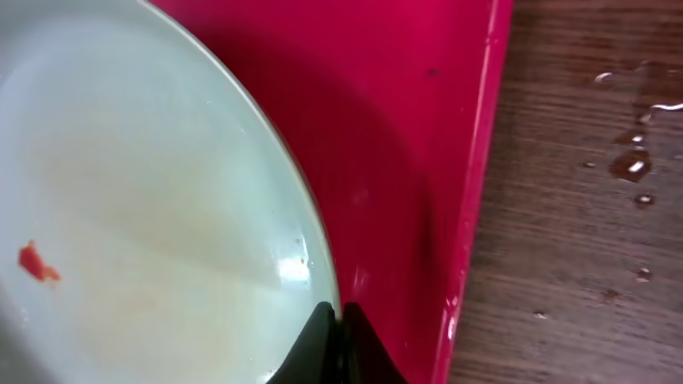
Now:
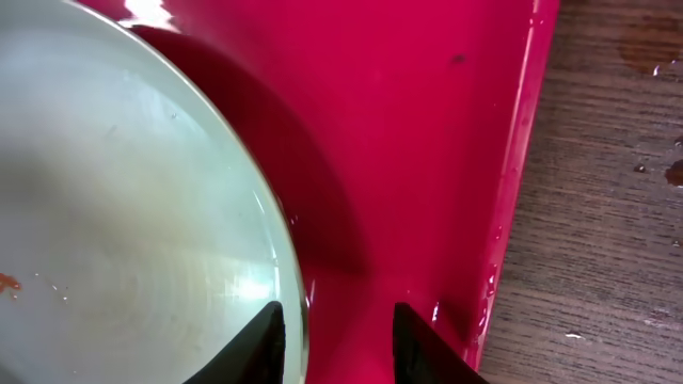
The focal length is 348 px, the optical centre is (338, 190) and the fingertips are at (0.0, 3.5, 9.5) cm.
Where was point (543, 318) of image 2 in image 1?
[513, 299]
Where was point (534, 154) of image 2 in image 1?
[499, 152]
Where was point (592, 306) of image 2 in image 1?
[554, 287]
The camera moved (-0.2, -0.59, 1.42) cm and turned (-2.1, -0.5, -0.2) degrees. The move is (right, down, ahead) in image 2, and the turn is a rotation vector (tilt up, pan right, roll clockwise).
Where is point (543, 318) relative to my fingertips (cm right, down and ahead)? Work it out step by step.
In image 1: (513, 299)
Lens distortion: small
Corrected for the turn = (513, 299) rotated by (2.1, 0.5, 0.2) degrees = (515, 286)
Parallax in y = 286 − 318 = -32 px
Pixels from centre = 286 − 190 = 96 px
Depth = (focal length × move down − pixels from centre × move ahead) ÷ parallax = (348 × (-0.59) − 96 × 1.42) ÷ (-32) = (-205.32 − 136.32) ÷ (-32) = -341.64 ÷ (-32) = 10.7 cm
Right of the camera = (x − centre x) × depth ÷ focal length = (543 − 338) × 10.7 ÷ 348 = 6.3 cm
Down from the camera = (y − centre y) × depth ÷ focal length = (318 − 190) × 10.7 ÷ 348 = 3.9 cm
Offset = (right, down, depth) − fingertips = (6.3, 3.9, 10.7) − (0.0, 3.5, 9.5) = (6.3, 0.4, 1.2) cm
Between the fingers? no
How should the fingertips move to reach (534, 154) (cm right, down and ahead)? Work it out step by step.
In image 1: (499, 152)
Lens distortion: small
Corrected for the turn = (499, 152) rotated by (2.1, 0.5, 0.2) degrees = (504, 139)
Parallax in x = 504 − 534 = -30 px
Pixels from centre = 504 − 338 = 166 px
Depth = (focal length × move right − pixels from centre × move ahead) ÷ parallax = (348 × (-0.2) − 166 × 1.42) ÷ (-30) = (-69.6 − 235.72) ÷ (-30) = -305.32 ÷ (-30) = 10.2 cm
Right of the camera = (x − centre x) × depth ÷ focal length = (534 − 338) × 10.2 ÷ 348 = 5.7 cm
Down from the camera = (y − centre y) × depth ÷ focal length = (154 − 190) × 10.2 ÷ 348 = -1.1 cm
Offset = (right, down, depth) − fingertips = (5.7, -1.1, 10.2) − (0.0, 3.5, 9.5) = (5.7, -4.6, 0.7) cm
Between the fingers? no
